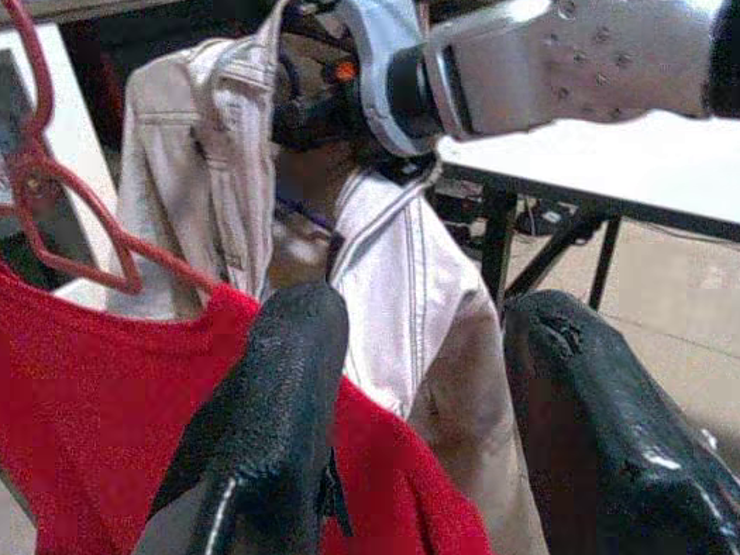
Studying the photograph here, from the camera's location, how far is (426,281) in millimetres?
329

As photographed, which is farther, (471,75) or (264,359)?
(471,75)

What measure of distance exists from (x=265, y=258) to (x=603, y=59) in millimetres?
202

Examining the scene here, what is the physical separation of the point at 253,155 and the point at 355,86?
0.231ft

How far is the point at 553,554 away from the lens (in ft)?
0.249

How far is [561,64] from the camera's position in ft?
0.751

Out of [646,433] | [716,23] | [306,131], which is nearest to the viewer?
[646,433]

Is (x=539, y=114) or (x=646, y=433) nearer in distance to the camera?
(x=646, y=433)

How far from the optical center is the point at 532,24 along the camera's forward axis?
231 mm

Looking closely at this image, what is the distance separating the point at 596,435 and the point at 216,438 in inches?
1.67

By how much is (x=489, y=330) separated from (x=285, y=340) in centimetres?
31.2

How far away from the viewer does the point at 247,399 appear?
67 millimetres

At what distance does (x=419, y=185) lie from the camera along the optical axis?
1.055ft

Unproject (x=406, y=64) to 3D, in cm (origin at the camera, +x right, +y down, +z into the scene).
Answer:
(1.8, -10.4, 27.7)

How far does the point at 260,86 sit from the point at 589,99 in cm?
16.9

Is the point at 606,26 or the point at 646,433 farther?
the point at 606,26

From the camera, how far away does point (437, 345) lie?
0.343 m

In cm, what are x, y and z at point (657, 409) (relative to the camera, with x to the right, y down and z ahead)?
(3.2, 1.5, 6.4)

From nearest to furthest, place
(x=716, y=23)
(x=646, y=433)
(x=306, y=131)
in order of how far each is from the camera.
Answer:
(x=646, y=433), (x=716, y=23), (x=306, y=131)

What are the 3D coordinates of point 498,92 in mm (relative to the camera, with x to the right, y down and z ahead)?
(57, -82, 252)

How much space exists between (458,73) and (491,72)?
0.017m

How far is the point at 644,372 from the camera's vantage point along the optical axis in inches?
2.75

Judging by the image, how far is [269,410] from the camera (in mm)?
65
